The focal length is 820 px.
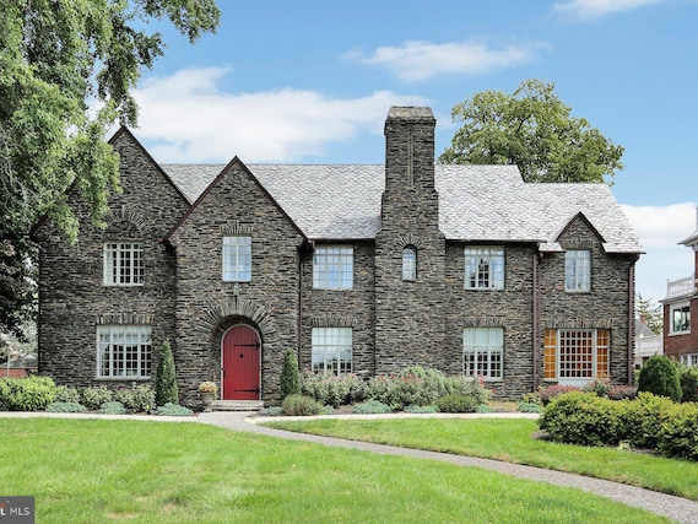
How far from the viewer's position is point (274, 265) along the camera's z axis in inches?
1051

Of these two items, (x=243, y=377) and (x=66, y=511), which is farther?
(x=243, y=377)

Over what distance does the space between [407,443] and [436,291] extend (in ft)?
37.7

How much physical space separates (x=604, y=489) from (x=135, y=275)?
19.1 meters

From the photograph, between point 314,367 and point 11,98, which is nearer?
point 11,98

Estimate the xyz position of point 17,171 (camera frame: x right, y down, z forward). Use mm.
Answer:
(-9358, -2565, 23143)

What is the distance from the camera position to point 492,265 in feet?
93.3

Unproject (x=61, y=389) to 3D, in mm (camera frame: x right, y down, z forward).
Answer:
(-8945, 3976, 25537)

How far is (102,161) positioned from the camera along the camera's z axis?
22.3 m

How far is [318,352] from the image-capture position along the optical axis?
2755cm

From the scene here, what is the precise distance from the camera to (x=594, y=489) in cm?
1235

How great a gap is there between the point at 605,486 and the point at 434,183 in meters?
17.8

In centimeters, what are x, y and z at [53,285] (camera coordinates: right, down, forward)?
(-989, 78, 2740)

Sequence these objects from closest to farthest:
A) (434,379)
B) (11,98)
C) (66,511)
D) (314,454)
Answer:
1. (66,511)
2. (314,454)
3. (11,98)
4. (434,379)

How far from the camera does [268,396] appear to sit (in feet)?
85.2

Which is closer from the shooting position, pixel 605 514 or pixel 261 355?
pixel 605 514

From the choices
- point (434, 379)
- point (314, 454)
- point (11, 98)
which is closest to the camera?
point (314, 454)

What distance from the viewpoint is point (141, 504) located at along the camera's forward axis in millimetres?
10393

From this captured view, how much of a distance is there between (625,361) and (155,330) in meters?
16.1

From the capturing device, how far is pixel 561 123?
139 ft

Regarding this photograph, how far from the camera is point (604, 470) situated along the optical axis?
44.7 ft

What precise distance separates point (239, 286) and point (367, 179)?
7.19m

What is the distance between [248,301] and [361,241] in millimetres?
4328
